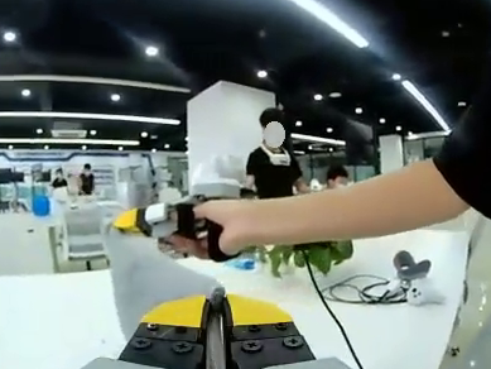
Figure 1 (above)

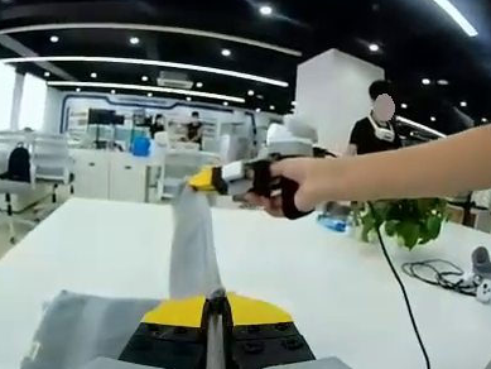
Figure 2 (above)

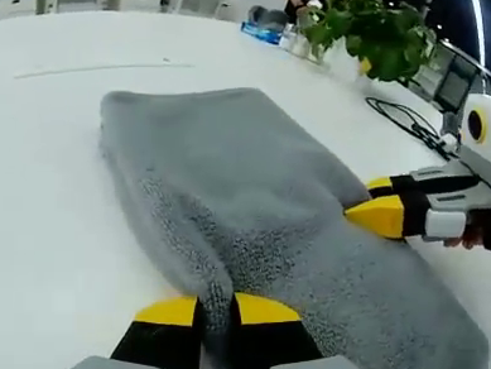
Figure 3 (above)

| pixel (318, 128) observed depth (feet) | 1 |
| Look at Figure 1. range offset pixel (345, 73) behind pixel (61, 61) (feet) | 4 |
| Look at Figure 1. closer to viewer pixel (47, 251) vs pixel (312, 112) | pixel (47, 251) |
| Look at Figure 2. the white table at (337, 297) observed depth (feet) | 2 |
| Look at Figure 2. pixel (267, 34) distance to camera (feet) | 12 |
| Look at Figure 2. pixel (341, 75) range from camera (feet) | 12 |
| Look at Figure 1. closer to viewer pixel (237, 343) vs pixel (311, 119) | pixel (237, 343) |
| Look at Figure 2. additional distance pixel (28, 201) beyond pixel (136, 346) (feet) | 8 |
